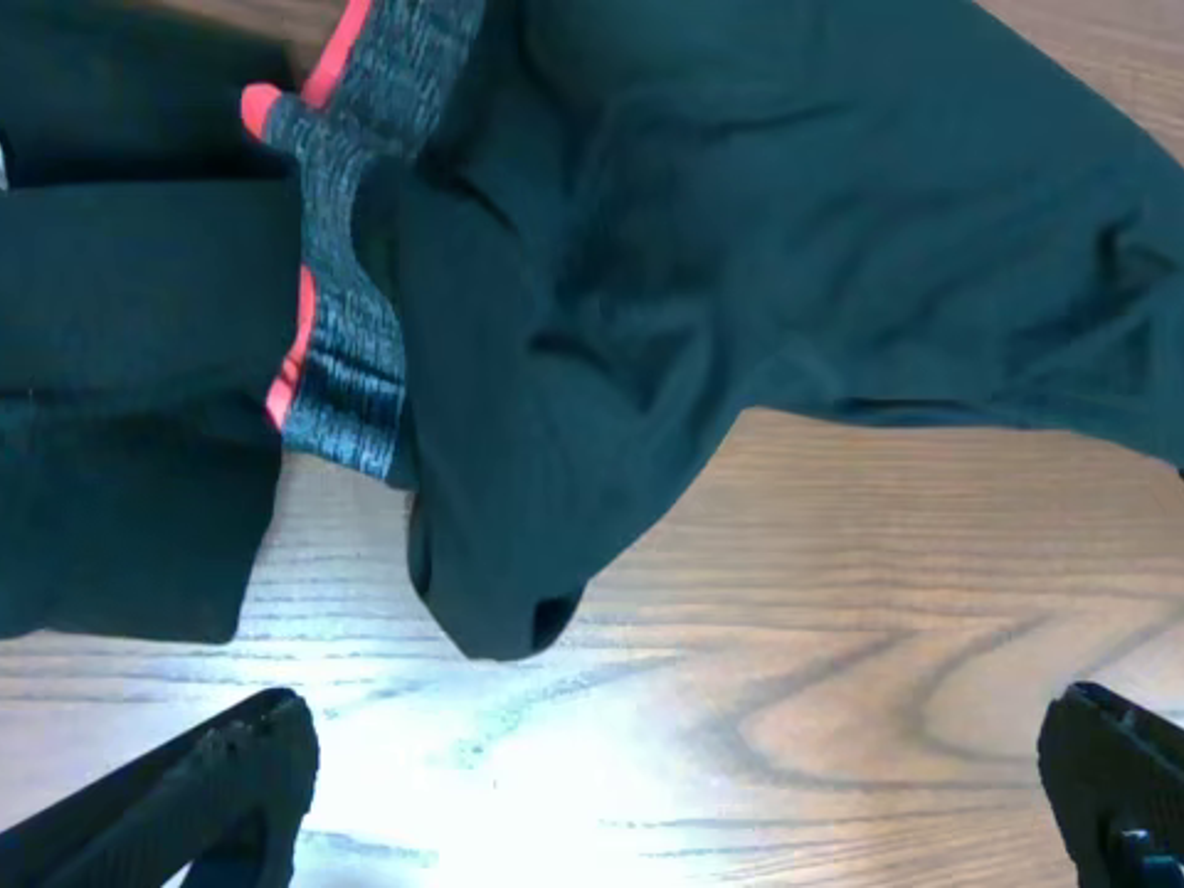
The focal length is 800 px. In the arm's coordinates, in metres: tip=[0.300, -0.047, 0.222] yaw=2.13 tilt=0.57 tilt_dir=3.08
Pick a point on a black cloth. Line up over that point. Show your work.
Black cloth: at (800, 205)
Where the gripper would land: (477, 538)
Error right in the image ≈ 0.141 m
Error up in the image ≈ 0.141 m
Image right, in the arm's axes = (cos(yaw), sin(yaw)) = (cos(2.13), sin(2.13)) = (-0.531, 0.848)
Image up, in the arm's axes = (-sin(yaw), cos(yaw)) = (-0.848, -0.531)
Move = error right × image right + error up × image up = 0.141 × (-0.531, 0.848) + 0.141 × (-0.848, -0.531) = (-0.194, 0.045) m
New position = tip + move = (0.300, -0.047) + (-0.194, 0.045) = (0.106, -0.002) m
Distance to move = √((-0.194)² + 0.045²) = 0.199 m
Lined up already (within 0.02 m)? 0.199 ≥ 0.02, so no
